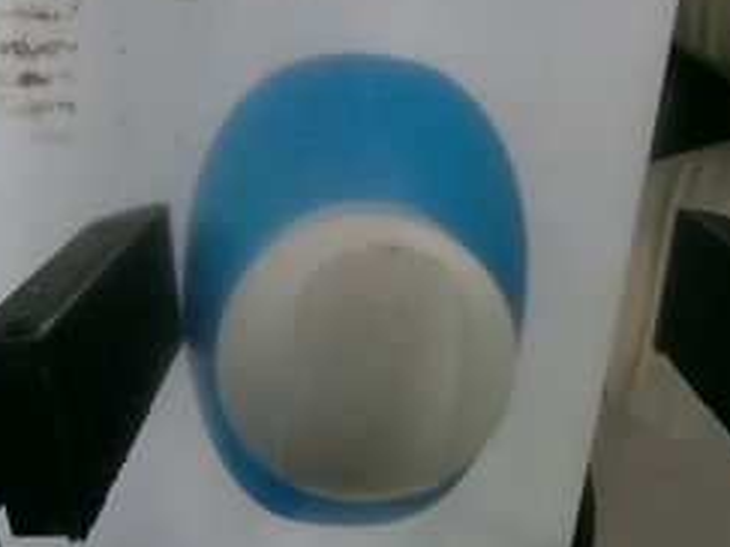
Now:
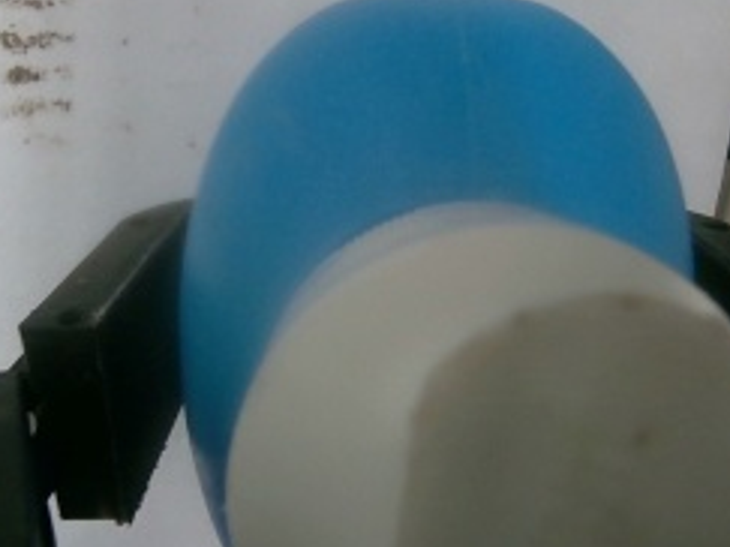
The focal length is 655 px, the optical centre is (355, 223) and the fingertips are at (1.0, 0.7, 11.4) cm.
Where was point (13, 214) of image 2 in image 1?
[23, 202]
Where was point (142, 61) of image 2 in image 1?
[138, 68]
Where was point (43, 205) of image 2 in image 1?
[50, 194]
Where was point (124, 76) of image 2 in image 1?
[122, 81]
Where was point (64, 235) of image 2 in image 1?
[68, 222]
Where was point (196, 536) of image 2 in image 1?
[186, 488]
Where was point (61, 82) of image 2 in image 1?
[66, 86]
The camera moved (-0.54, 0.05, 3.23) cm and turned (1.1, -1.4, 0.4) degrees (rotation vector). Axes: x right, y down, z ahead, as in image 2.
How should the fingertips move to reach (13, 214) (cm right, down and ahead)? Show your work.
Same point in image 1: (23, 202)
Lens distortion: small
Without the rotation = (23, 202) rotated by (-1.1, 1.4, -0.4) degrees = (43, 217)
Disparity in x = 43 - 13 = 30 px
Pixels from centre = 43 - 355 = -312 px
Depth = (focal length · move right - pixels from centre · move ahead) / disparity = (655 · (-0.54) - (-312) · 3.23) / 30 = (-353.7 - (-1007.76)) / 30 = 654.06 / 30 = 21.8 cm
Right of the camera = (x - centre x) · depth / focal length = (13 - 355) · 21.8 / 655 = -11.4 cm
Down from the camera = (y - centre y) · depth / focal length = (214 - 223) · 21.8 / 655 = -0.3 cm
From the fingertips = (right, down, depth) - fingertips = (-11.4, -0.3, 21.8) - (1.0, 0.7, 11.4) = (-12.4, -1.0, 10.4) cm
Between the fingers? no
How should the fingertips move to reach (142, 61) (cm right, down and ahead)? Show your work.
Same point in image 1: (138, 68)
Lens distortion: small
Without the rotation = (138, 68) rotated by (-1.1, 1.4, -0.4) degrees = (155, 84)
Disparity in y = 84 - 61 = 23 px
Pixels from centre = 84 - 223 = -139 px
Depth = (focal length · move down - pixels from centre · move ahead) / disparity = (655 · 0.05 - (-139) · 3.23) / 23 = (32.75 - (-448.97)) / 23 = 481.72 / 23 = 20.9 cm
Right of the camera = (x - centre x) · depth / focal length = (142 - 355) · 20.9 / 655 = -6.8 cm
Down from the camera = (y - centre y) · depth / focal length = (61 - 223) · 20.9 / 655 = -5.2 cm
From the fingertips = (right, down, depth) - fingertips = (-6.8, -5.2, 20.9) - (1.0, 0.7, 11.4) = (-7.8, -5.9, 9.5) cm
Between the fingers? no
